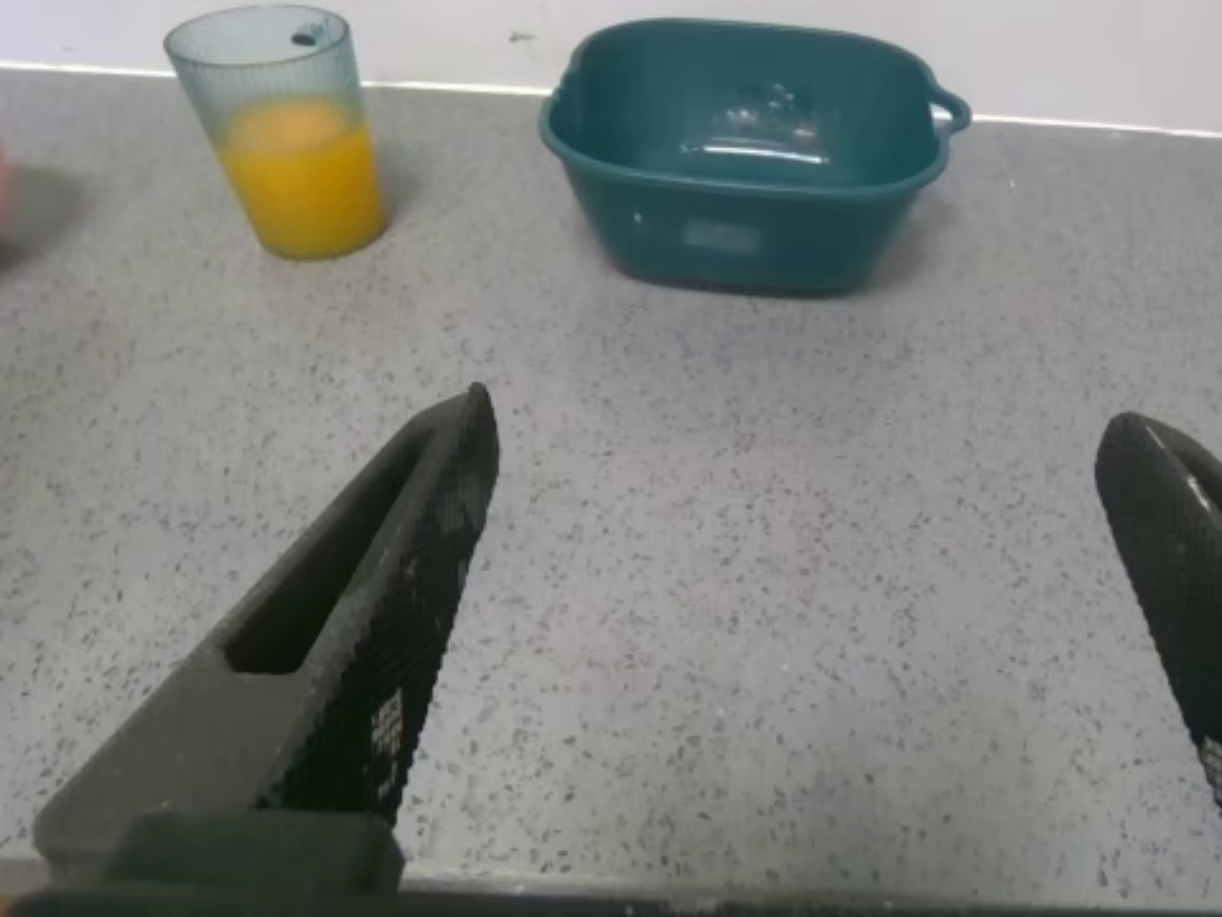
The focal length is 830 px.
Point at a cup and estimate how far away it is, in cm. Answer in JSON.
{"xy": [306, 110], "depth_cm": 40.9}
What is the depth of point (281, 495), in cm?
34.3
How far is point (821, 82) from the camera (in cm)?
52.3
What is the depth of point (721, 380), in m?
0.407
